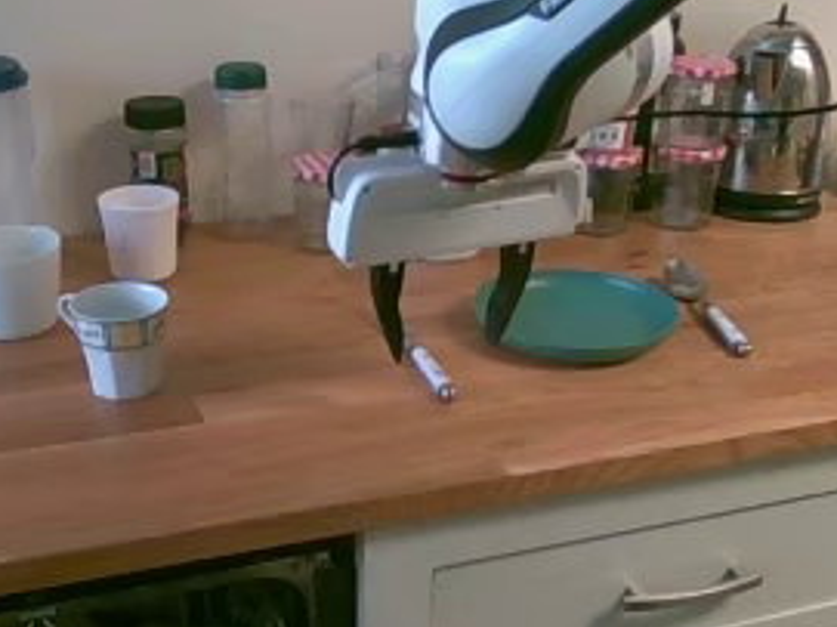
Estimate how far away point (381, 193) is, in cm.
86.5
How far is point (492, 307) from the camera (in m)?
0.984
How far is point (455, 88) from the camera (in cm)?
70.6
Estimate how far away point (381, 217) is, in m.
0.876
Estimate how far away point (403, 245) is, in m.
0.895
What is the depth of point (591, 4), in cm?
64.8
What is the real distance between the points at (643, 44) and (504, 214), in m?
0.196
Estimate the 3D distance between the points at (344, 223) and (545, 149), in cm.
19.9
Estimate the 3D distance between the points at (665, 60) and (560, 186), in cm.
16.4
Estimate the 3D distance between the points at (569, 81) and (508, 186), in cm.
23.1
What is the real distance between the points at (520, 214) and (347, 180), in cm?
14.0
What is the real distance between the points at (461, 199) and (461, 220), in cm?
1.7
